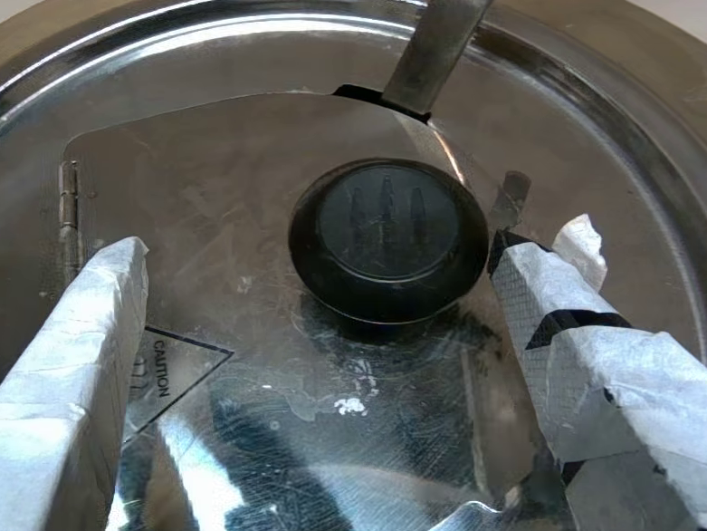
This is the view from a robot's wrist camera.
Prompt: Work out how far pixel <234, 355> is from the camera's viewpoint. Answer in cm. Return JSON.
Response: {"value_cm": 12.6}

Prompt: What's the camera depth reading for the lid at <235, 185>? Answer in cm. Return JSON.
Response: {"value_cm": 14.5}

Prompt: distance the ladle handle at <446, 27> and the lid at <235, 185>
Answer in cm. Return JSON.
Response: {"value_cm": 6.3}

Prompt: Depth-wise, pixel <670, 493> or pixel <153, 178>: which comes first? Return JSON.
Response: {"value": "pixel <670, 493>"}

